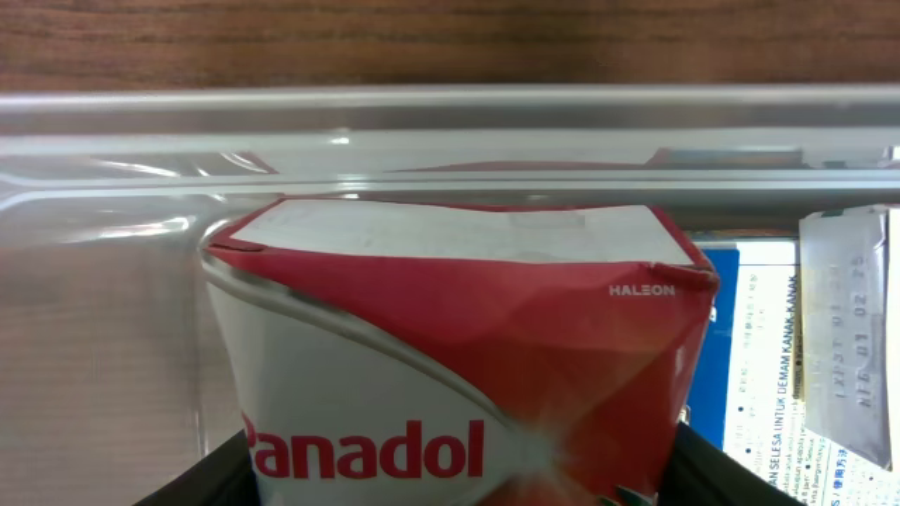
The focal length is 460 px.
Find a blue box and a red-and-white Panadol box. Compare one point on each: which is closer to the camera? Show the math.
Blue box: pixel (760, 352), depth ~ 11.1 cm
Red-and-white Panadol box: pixel (450, 352), depth ~ 5.9 cm
Comparison: 5.9 < 11.1
Closer: red-and-white Panadol box
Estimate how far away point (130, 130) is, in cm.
13.7
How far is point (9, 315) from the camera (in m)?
0.14
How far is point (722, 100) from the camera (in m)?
0.14
